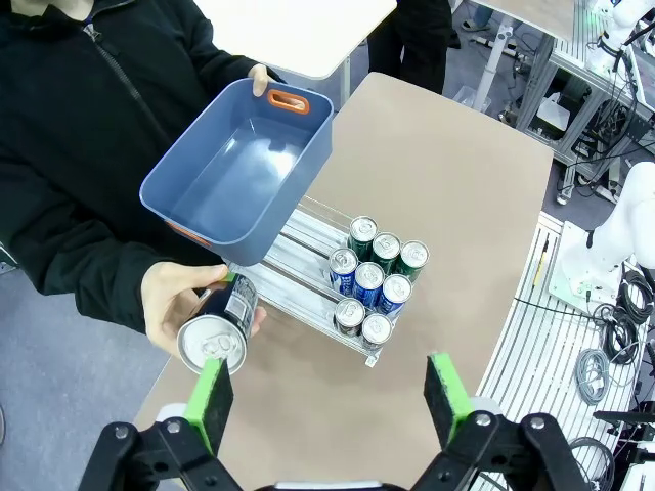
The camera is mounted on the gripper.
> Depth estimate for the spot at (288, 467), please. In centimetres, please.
Approx. 63.1 centimetres
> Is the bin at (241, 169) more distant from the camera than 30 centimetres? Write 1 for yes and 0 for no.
1
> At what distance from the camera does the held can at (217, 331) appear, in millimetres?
Approx. 271 millimetres
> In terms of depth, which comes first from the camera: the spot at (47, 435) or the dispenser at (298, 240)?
The dispenser at (298, 240)
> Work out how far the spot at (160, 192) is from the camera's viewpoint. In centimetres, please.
Approx. 51.9 centimetres
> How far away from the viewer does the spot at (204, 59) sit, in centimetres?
Approx. 65.0 centimetres
